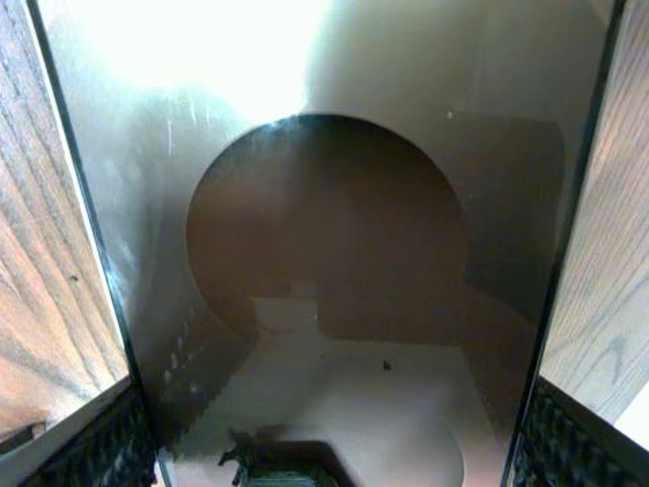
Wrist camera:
**Question:** Between the spot at pixel (632, 29) and the spot at pixel (152, 384), what's closest to the camera?
**Answer:** the spot at pixel (152, 384)

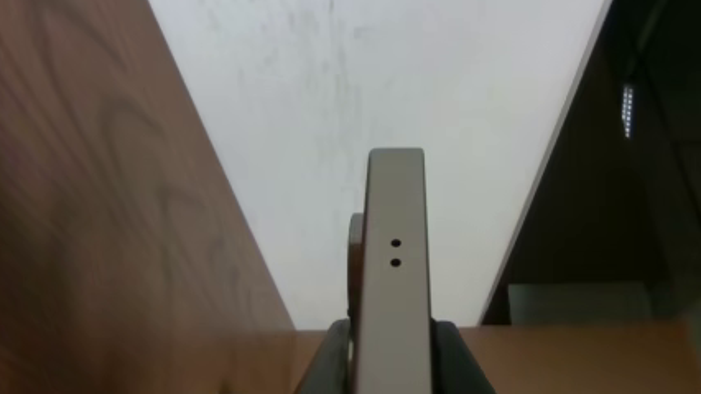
**Question:** Between the spot at pixel (124, 286) and the spot at pixel (226, 332), what's closest to the camera?
**Answer:** the spot at pixel (124, 286)

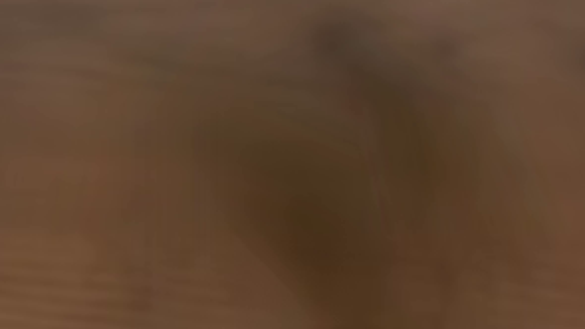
**Question:** Between the spot at pixel (348, 28) and the spot at pixel (520, 238), what's closest to the camera?
**Answer:** the spot at pixel (520, 238)

